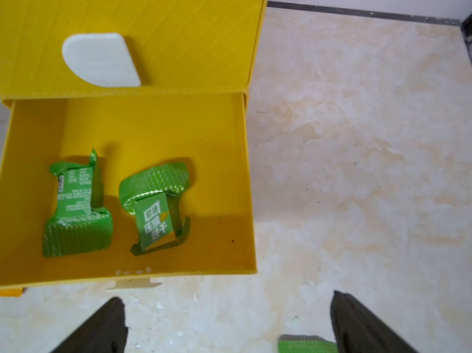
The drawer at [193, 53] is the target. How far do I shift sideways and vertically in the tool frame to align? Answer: left: 0.9 inches and up: 3.5 inches
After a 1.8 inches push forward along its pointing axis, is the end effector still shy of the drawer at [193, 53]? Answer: yes
